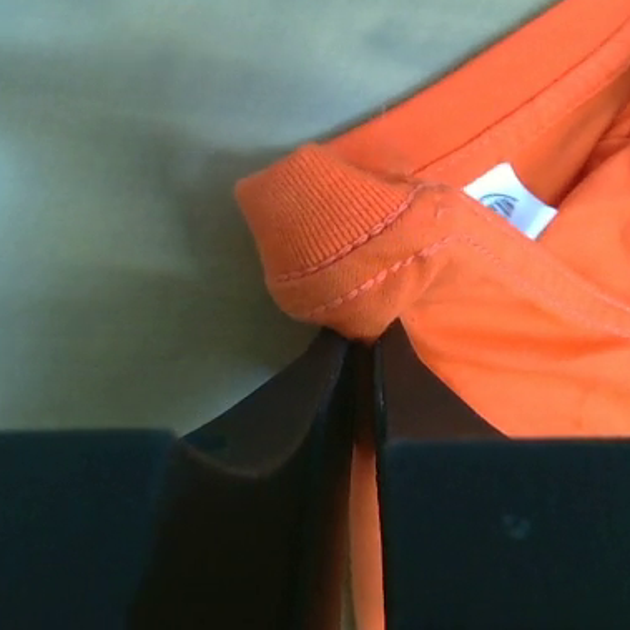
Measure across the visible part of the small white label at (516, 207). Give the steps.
Physical span: about 2.3 cm
Edges: (482, 174), (541, 231)
Span in pixels = sqrt((541 - 482)^2 + (231 - 174)^2) = 82 px
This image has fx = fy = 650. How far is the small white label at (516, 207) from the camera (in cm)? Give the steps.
Depth = focal length * physical span / span in pixels = 650 * 2.3 / 82 = 18.2 cm
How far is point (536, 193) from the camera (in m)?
0.180
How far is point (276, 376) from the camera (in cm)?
9.9
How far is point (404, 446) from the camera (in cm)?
3.4
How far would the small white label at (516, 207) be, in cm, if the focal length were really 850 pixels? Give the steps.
Depth = focal length * physical span / span in pixels = 850 * 2.3 / 82 = 23.8 cm
